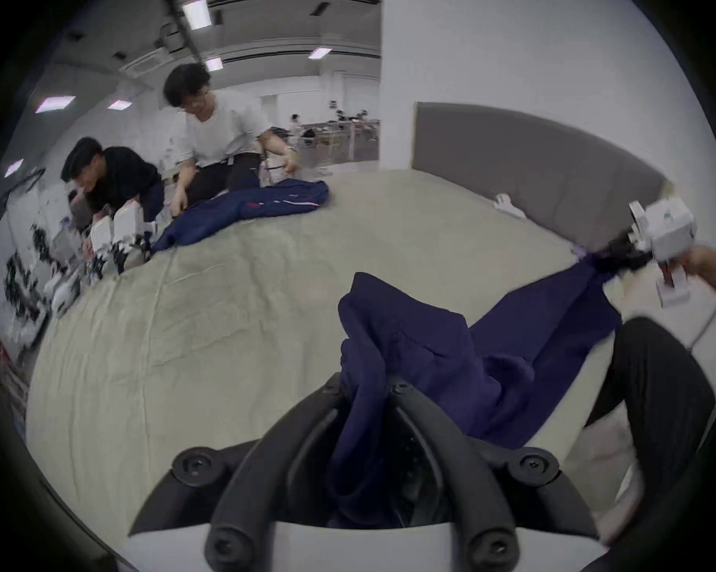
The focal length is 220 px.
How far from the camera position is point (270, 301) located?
0.340 meters

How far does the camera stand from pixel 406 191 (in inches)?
29.24

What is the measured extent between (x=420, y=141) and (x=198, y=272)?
1.103 m

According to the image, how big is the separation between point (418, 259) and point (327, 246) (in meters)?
0.188

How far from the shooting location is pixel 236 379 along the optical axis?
238 millimetres

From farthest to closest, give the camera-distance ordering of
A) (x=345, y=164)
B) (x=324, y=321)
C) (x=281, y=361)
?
(x=345, y=164) → (x=324, y=321) → (x=281, y=361)

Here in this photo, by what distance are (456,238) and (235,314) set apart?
48.4 centimetres

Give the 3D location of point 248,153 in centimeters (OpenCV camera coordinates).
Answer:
(-57.6, -69.2, 93.7)

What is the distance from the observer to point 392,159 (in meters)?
1.329

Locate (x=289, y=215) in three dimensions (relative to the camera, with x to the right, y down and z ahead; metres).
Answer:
(-0.196, -0.200, 0.594)

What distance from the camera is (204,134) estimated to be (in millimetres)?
714

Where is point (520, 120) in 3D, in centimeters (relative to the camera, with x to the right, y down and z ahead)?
(54.3, -56.2, 47.3)

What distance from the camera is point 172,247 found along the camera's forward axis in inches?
20.20

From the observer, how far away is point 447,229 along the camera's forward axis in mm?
519

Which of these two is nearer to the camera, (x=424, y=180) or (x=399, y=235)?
(x=399, y=235)

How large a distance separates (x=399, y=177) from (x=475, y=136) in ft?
1.240

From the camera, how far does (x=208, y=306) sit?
33.1cm

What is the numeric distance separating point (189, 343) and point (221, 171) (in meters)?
0.962

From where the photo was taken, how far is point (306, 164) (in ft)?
12.152

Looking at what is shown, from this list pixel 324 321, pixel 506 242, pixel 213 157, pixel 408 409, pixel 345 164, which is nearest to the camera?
pixel 408 409

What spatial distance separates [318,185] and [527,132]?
2.493 feet

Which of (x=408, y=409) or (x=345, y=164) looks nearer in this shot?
(x=408, y=409)

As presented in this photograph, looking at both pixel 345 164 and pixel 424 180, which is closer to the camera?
pixel 424 180
